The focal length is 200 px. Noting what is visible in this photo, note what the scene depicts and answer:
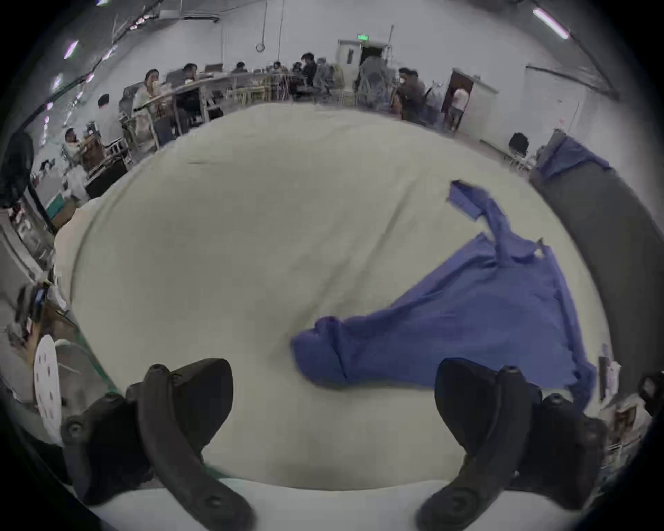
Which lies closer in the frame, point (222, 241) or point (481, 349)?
point (481, 349)

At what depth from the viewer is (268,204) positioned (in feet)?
1.03

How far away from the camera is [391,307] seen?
0.700 feet

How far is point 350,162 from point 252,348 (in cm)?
44.2

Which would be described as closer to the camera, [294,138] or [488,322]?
[488,322]

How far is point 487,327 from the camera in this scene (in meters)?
0.20

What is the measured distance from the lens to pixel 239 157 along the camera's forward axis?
1.384 feet

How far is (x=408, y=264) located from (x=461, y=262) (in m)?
0.09

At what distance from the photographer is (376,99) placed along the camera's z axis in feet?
8.64

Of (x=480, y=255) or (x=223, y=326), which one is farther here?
(x=480, y=255)

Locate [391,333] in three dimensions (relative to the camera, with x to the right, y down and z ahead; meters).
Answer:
(0.063, 0.072, 0.196)

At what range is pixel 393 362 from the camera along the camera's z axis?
6.97 inches

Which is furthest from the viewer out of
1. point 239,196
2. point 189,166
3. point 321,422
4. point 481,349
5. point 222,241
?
point 189,166

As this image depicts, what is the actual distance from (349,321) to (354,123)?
0.85 m

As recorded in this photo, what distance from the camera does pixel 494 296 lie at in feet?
0.76

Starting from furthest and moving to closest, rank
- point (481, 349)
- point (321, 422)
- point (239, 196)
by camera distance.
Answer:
1. point (239, 196)
2. point (481, 349)
3. point (321, 422)

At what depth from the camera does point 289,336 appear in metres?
0.19

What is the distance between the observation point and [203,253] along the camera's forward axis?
24.1 cm

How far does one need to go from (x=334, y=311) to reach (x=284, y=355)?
7.2 centimetres

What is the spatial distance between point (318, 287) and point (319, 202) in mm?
168

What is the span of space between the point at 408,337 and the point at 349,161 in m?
0.42

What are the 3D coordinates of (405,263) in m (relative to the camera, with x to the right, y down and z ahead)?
(0.102, -0.004, 0.266)

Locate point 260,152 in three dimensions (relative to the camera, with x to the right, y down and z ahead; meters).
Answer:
(-0.188, -0.298, 0.441)
